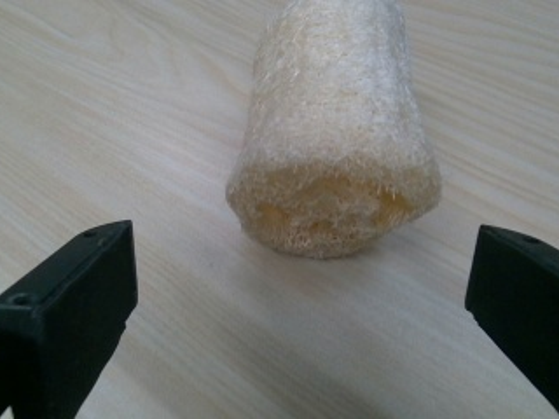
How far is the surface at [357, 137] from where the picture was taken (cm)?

10.0 centimeters, roughly.

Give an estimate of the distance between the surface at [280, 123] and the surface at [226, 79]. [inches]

Looks like 3.8 inches.

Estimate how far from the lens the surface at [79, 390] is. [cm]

Roughly 6.5 centimeters from the viewpoint.

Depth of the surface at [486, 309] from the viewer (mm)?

About 85 millimeters.

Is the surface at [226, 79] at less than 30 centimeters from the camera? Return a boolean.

true

